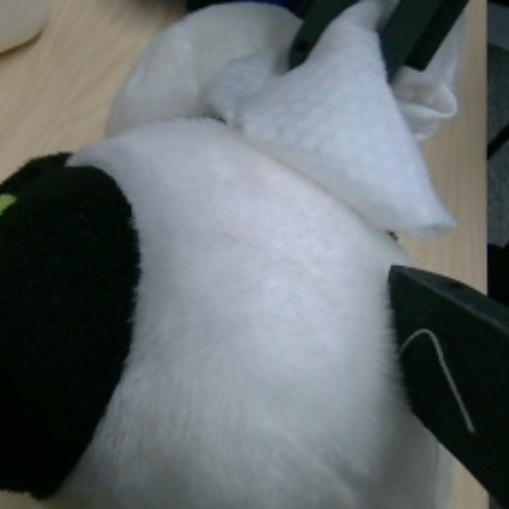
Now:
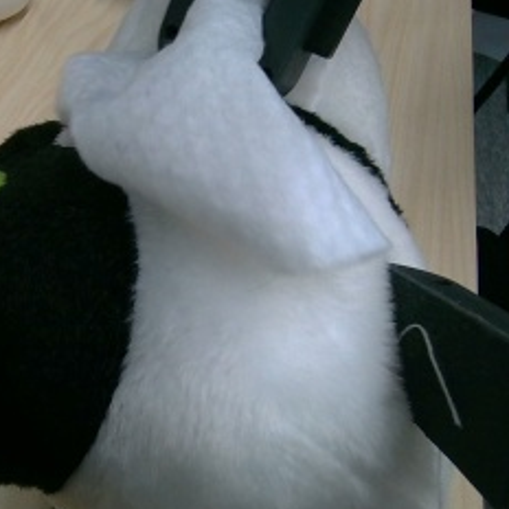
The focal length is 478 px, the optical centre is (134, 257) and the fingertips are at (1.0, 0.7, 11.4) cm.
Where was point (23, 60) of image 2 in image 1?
[38, 86]
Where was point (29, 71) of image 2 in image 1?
[45, 98]
